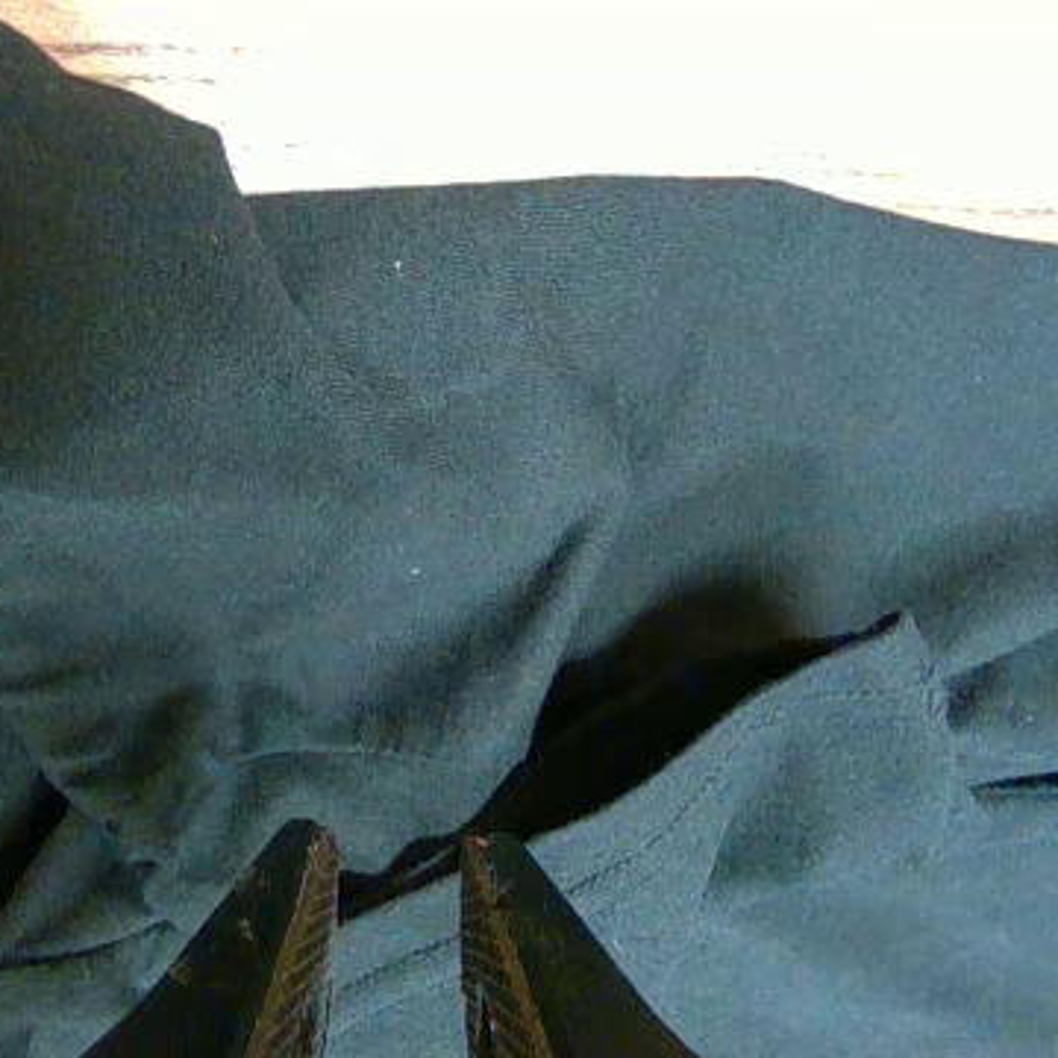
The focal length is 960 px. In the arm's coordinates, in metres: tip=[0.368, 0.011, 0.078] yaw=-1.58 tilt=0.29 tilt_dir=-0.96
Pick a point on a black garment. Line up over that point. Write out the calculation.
Black garment: at (348, 474)
Going straight down, the gripper lands at: (296, 597)
Error right in the picture ≈ 0.009 m
Error up in the picture ≈ 0.022 m
Picture right, in the arm's axes = (cos(yaw), sin(yaw)) = (cos(-1.58), sin(-1.58)) = (-0.009, -1.000)
Picture up, in the arm's axes = (-sin(yaw), cos(yaw)) = (1.000, -0.009)
Move = error right · picture right + error up · picture up = 0.009 · (-0.009, -1.000) + 0.022 · (1.000, -0.009) = (0.022, -0.009) m
New position = tip + move = (0.368, 0.011) + (0.022, -0.009) = (0.390, 0.002) m
Distance to move = √(0.022² + (-0.009)²) = 0.024 m
Lined up before moving (within 0.02 m)? 0.024 ≥ 0.02, so no
